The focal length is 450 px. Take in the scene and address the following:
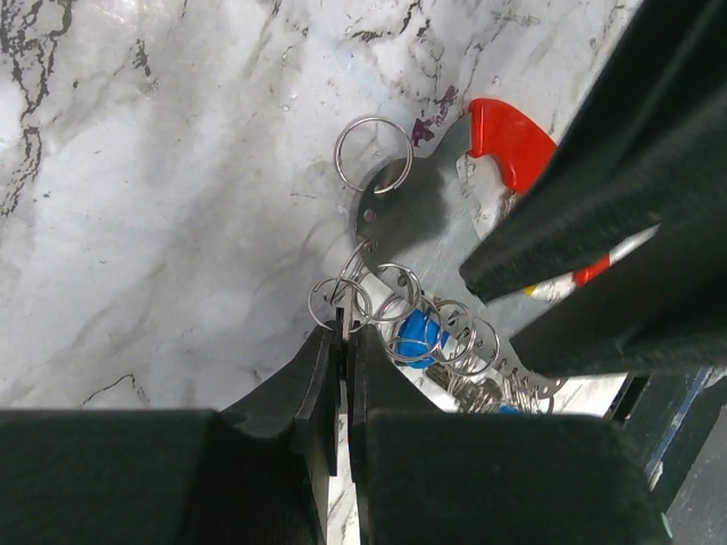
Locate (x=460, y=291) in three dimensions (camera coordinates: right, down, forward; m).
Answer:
(0.037, 0.005, 0.178)

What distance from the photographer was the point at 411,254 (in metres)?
0.163

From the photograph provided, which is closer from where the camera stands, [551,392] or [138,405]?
[138,405]

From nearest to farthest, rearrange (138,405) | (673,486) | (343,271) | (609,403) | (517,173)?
(138,405) → (343,271) → (517,173) → (609,403) → (673,486)

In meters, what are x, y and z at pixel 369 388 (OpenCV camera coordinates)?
(0.000, 0.022, 0.088)

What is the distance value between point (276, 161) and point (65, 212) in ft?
0.182

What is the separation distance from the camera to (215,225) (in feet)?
0.414

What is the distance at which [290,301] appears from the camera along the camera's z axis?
0.472 feet

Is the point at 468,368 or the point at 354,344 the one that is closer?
the point at 354,344

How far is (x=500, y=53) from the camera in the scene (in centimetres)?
15.9

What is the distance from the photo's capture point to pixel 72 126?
10.4 centimetres

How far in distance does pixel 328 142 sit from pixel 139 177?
0.178 ft

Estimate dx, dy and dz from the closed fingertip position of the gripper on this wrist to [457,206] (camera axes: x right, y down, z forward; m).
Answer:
(0.040, -0.046, 0.018)

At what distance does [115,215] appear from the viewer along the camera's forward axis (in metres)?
0.113

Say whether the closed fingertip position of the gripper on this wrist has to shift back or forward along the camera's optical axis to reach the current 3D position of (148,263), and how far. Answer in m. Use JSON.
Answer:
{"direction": "back", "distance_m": 0.029}

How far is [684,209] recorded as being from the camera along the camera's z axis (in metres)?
0.061

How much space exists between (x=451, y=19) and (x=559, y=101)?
0.062m

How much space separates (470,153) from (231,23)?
90mm

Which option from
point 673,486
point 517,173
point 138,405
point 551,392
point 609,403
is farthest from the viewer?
point 673,486

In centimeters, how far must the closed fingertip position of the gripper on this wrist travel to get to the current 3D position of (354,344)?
2.8

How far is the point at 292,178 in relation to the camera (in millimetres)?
134

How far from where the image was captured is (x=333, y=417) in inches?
4.24

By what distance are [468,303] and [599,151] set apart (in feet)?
0.336

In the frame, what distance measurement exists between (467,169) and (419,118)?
0.028m

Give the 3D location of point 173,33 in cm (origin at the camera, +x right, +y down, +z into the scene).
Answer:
(-4.8, -6.1, 10.9)

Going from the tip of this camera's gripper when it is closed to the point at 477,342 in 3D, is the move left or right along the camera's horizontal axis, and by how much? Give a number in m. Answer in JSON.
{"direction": "right", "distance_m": 0.053}

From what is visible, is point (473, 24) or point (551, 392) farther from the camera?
point (551, 392)
